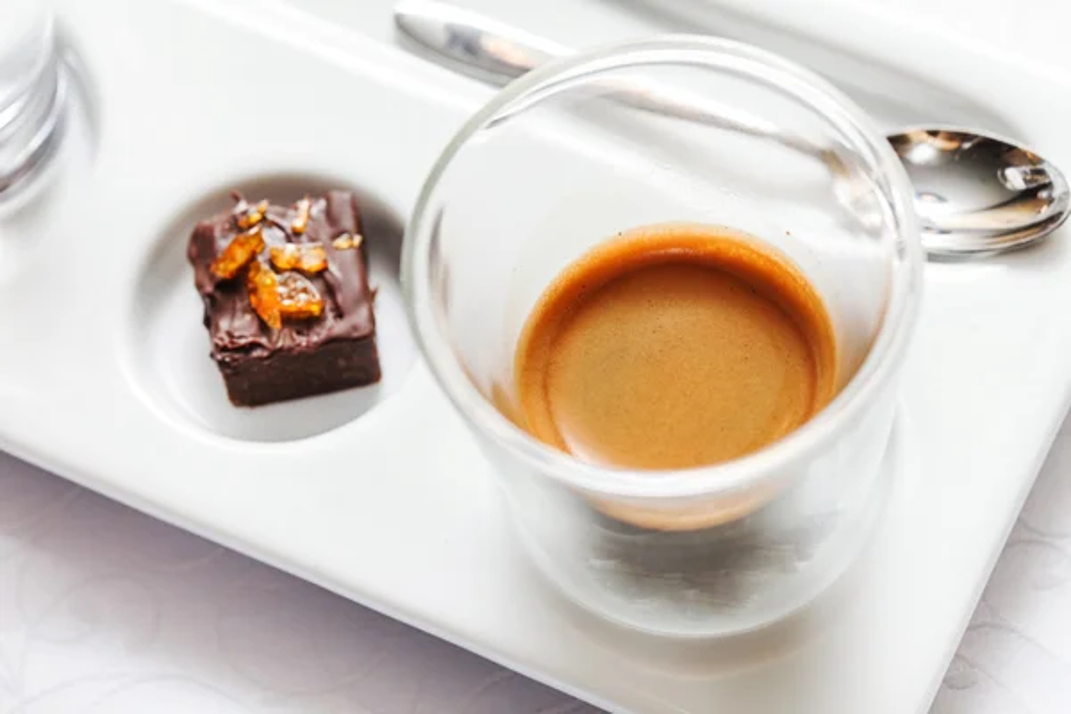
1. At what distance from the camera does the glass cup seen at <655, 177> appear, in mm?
330 millimetres
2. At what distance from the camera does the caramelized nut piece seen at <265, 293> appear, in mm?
327 millimetres
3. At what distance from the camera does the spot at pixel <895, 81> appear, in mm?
343 millimetres
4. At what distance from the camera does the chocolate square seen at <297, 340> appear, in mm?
327 millimetres
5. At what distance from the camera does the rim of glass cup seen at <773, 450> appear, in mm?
286 millimetres
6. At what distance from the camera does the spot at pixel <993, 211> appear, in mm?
330 millimetres
